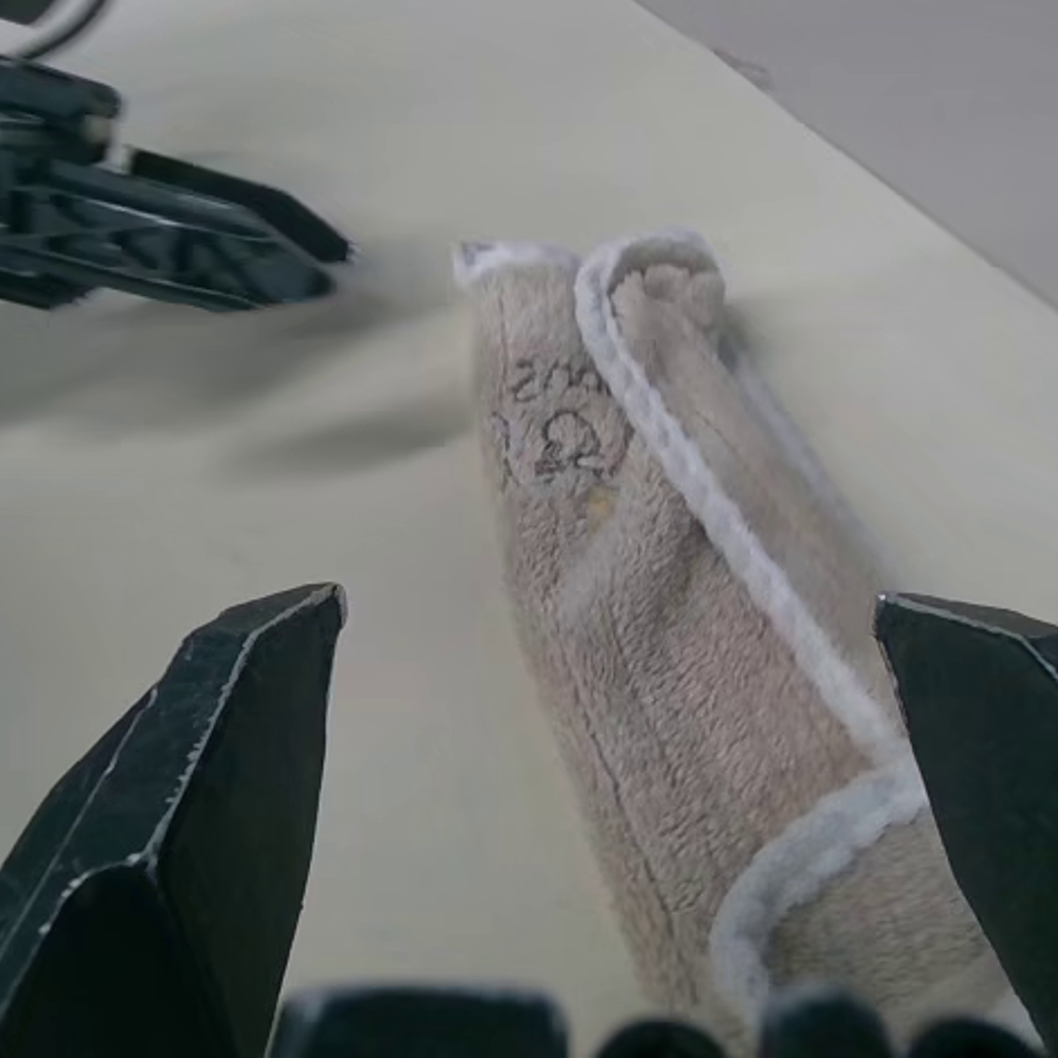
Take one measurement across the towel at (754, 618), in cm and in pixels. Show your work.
True span: about 8.7 cm
Edges: (538, 684), (884, 580)
Span in pixels = sqrt((884 - 538)^2 + (684 - 580)^2) = 361 px
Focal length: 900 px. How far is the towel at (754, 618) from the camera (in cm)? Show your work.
Depth = focal length * true span / span in pixels = 900 * 8.7 / 361 = 21.7 cm
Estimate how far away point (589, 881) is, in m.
0.178
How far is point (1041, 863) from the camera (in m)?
0.073
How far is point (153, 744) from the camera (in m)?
0.065
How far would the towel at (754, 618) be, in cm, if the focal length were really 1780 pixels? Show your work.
Depth = focal length * true span / span in pixels = 1780 * 8.7 / 361 = 42.9 cm
